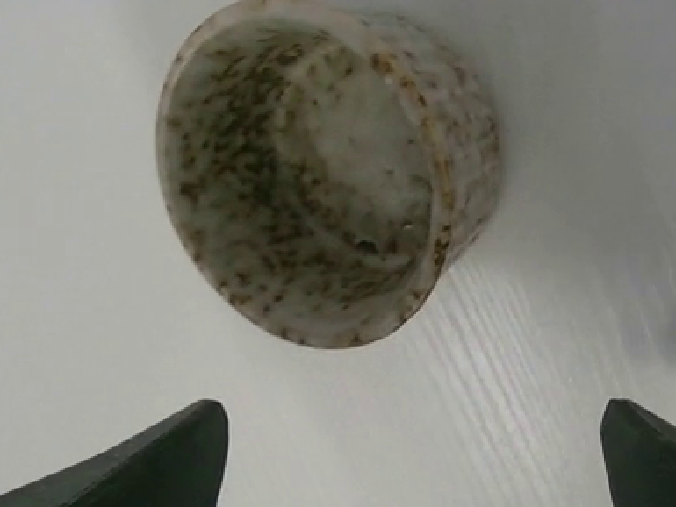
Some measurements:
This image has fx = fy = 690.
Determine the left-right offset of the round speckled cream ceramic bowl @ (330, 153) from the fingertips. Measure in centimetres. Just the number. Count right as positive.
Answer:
-2
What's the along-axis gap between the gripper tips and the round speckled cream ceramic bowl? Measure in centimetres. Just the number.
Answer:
6
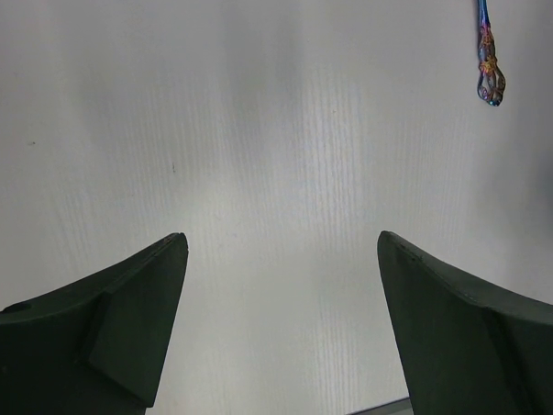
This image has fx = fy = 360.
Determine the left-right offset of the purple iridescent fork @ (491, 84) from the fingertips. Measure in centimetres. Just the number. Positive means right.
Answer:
17
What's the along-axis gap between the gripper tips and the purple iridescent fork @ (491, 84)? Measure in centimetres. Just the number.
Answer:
17
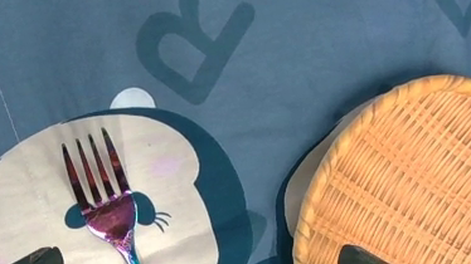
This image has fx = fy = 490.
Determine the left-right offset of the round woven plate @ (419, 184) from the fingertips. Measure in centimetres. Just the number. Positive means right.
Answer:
14
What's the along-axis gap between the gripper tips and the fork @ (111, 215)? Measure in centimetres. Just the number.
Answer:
7
